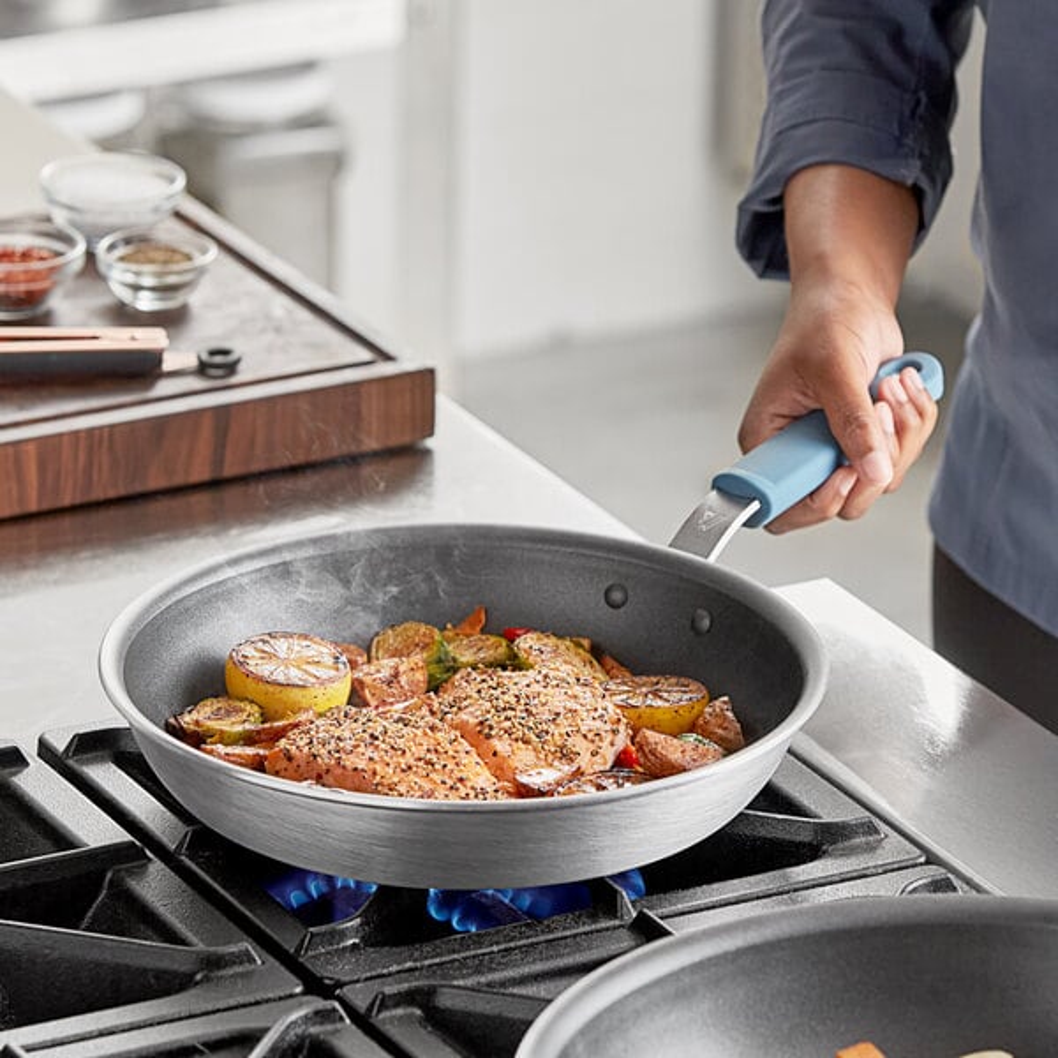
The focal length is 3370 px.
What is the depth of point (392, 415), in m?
1.875
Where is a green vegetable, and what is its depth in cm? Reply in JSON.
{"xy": [556, 655], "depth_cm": 149.5}
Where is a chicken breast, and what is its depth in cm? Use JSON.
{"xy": [385, 755], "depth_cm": 135.2}
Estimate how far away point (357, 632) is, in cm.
153.5
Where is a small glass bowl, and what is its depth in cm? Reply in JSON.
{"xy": [111, 191], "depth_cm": 207.8}
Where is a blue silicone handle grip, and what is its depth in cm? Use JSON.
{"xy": [806, 452], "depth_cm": 161.5}
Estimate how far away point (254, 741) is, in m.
1.419
